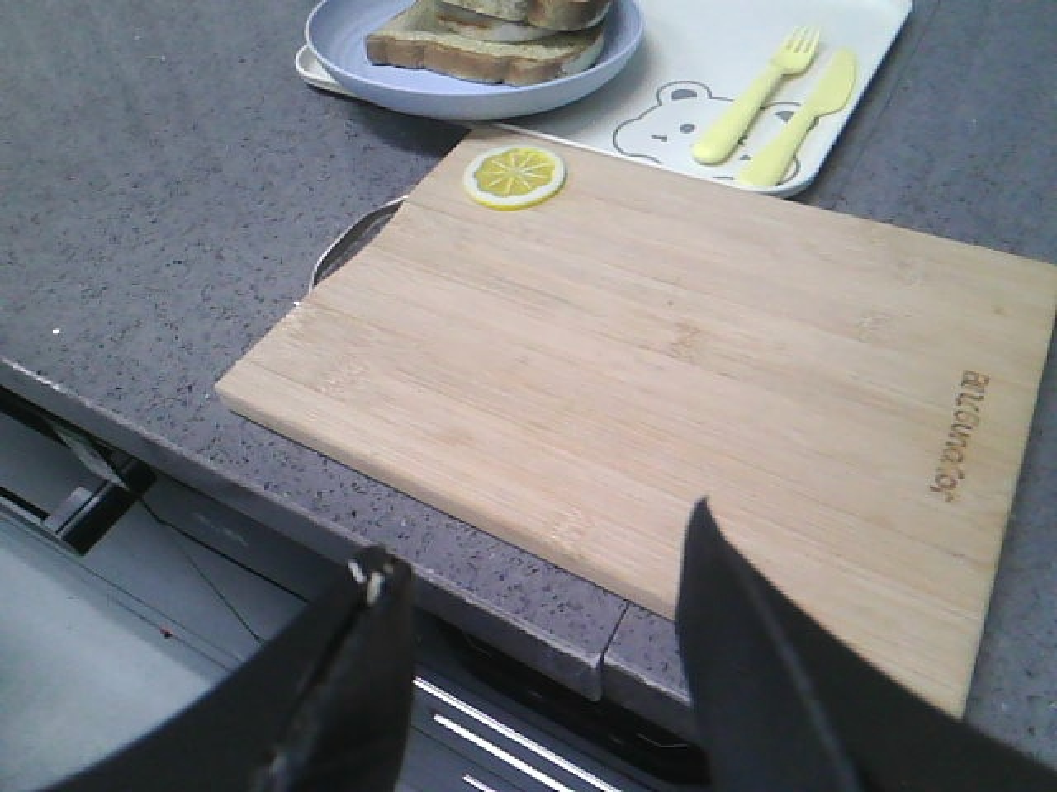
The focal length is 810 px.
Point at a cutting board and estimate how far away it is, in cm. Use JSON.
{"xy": [661, 347], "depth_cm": 37.6}
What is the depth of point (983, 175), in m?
0.461
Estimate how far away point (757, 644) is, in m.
0.084
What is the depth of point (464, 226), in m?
0.444
